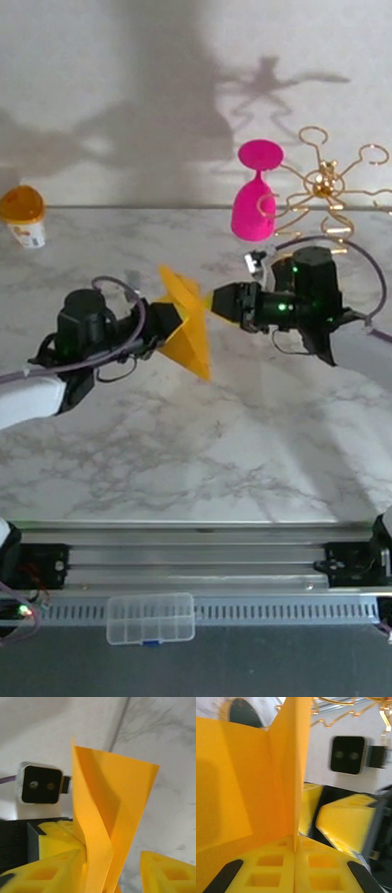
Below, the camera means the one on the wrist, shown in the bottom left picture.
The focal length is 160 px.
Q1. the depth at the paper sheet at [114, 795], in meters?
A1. 0.106 m

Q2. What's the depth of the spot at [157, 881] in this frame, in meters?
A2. 0.058 m

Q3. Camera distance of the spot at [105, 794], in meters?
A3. 0.110 m

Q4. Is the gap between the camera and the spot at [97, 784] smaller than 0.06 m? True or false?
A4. false

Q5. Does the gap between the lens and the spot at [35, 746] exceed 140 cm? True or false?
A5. false

